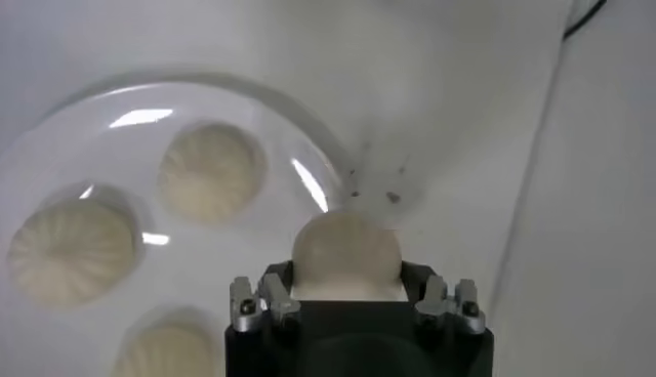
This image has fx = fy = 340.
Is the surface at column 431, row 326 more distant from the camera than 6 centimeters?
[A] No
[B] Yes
B
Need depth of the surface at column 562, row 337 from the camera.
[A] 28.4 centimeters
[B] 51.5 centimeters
A
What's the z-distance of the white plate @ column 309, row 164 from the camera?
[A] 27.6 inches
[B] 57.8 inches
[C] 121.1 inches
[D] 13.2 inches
D
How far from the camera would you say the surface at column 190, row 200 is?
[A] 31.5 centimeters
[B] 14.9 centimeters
A
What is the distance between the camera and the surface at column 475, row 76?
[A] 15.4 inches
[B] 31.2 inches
A
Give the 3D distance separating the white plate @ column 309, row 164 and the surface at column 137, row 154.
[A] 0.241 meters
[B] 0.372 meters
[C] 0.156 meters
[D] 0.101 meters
C
